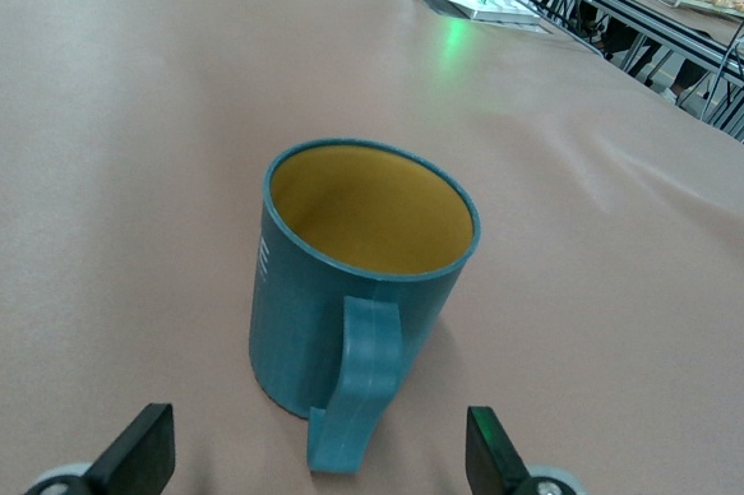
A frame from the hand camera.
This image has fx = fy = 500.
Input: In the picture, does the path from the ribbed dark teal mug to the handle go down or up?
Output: down
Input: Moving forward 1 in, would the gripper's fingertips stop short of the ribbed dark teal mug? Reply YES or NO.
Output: YES
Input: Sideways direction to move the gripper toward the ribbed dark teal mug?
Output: right
